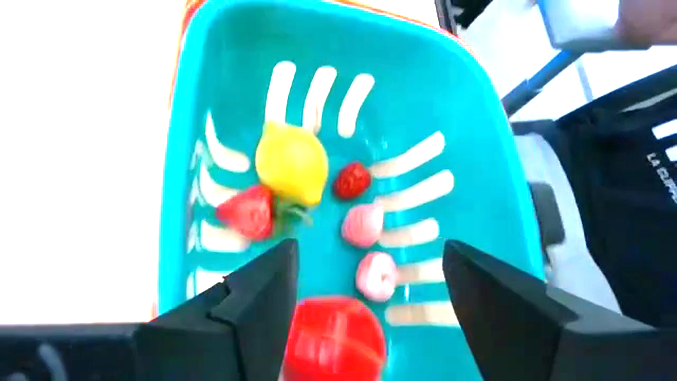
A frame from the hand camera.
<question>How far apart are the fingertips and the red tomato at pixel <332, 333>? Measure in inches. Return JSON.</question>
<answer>{"value_in": 3.1}</answer>
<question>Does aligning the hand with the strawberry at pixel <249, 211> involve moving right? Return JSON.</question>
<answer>{"value": false}</answer>
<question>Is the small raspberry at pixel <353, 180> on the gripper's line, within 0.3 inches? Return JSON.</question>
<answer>{"value": false}</answer>
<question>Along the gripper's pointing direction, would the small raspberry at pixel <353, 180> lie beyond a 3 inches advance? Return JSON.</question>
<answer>{"value": true}</answer>
